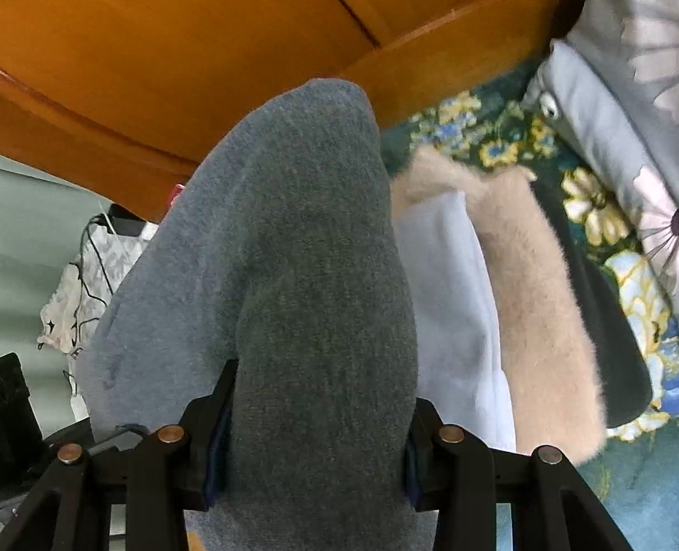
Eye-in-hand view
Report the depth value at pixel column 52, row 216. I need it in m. 0.538 m.
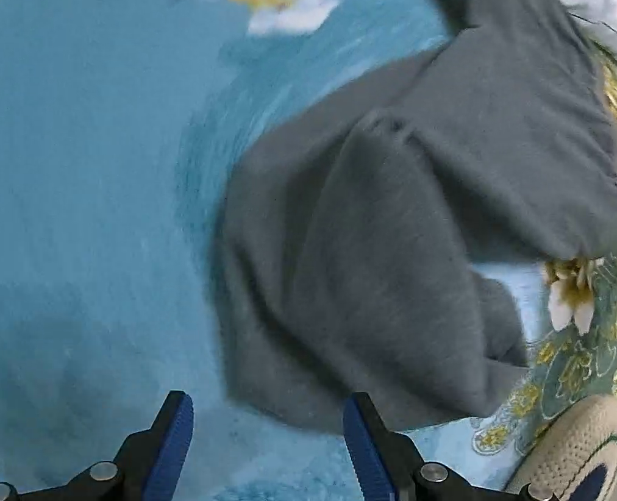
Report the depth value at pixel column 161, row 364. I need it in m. 0.173 m.
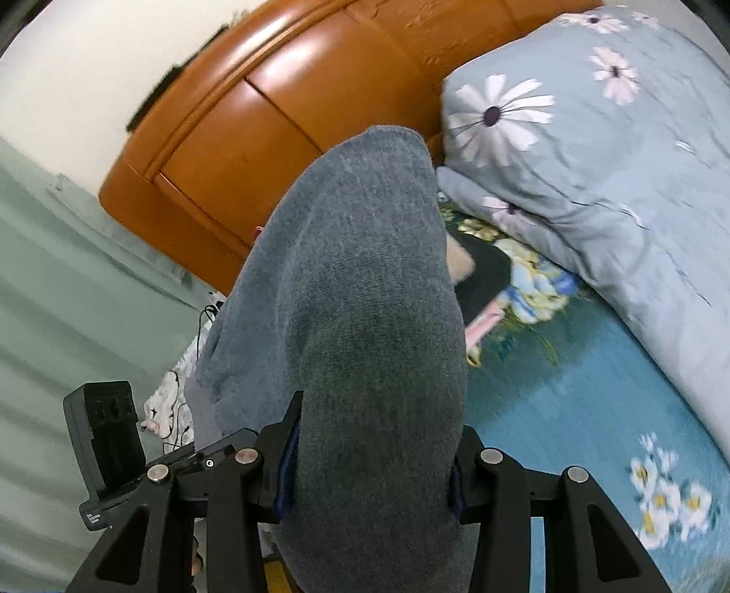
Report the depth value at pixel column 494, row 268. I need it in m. 0.410 m.
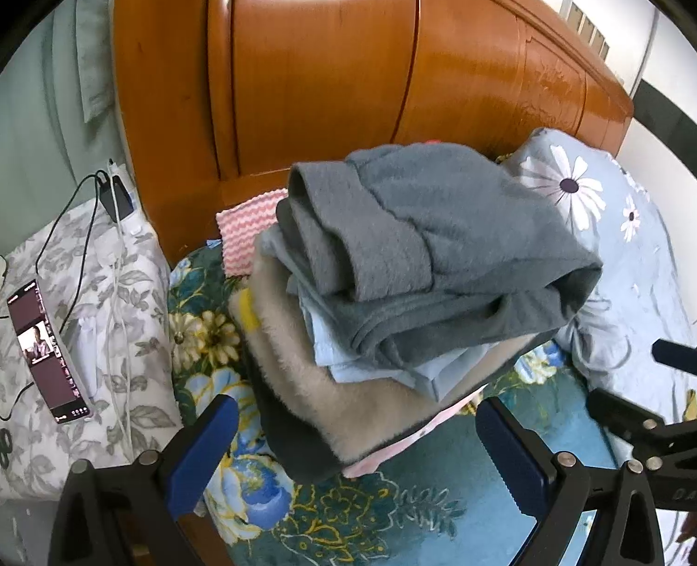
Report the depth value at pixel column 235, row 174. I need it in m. 0.407 m.
